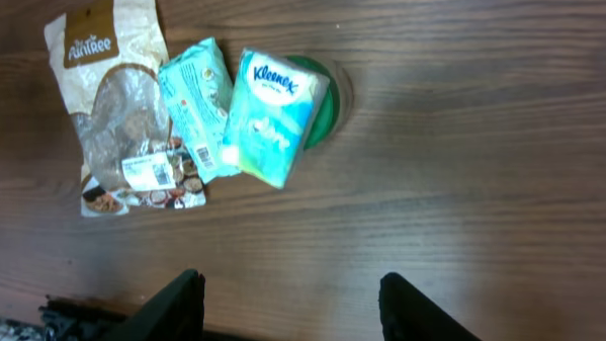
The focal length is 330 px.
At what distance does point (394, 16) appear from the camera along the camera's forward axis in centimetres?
26.1

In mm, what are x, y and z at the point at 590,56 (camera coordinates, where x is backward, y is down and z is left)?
(-231, -81, -204)

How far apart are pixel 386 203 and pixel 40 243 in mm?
505

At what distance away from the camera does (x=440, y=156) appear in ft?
0.923

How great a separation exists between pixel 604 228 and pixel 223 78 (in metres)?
0.340

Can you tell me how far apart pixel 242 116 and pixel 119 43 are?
0.206 meters

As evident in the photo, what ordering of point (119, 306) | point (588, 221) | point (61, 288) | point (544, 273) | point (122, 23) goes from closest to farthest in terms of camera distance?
point (588, 221) < point (544, 273) < point (122, 23) < point (119, 306) < point (61, 288)

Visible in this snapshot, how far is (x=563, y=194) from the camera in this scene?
26.3 cm

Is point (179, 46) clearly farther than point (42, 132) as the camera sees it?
No

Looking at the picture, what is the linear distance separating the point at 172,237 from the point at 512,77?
384 mm

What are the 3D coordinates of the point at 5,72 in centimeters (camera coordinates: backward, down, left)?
(-40.3, -12.3, 37.2)

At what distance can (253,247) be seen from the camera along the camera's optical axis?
1.205ft

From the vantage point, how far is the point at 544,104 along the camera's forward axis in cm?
24.8

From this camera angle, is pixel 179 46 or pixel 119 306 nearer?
pixel 179 46

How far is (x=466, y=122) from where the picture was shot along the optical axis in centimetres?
26.8

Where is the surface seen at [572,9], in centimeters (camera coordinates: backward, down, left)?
(-22.7, -11.2, -18.8)

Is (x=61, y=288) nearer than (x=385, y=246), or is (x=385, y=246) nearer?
(x=385, y=246)

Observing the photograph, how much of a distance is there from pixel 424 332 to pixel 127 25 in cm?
36.0

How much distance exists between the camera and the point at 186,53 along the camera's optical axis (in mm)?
294

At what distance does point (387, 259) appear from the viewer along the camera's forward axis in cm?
32.3

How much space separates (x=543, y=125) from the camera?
0.252 m

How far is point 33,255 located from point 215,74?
1.463 feet

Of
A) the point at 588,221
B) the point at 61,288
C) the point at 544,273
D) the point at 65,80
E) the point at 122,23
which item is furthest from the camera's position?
the point at 61,288
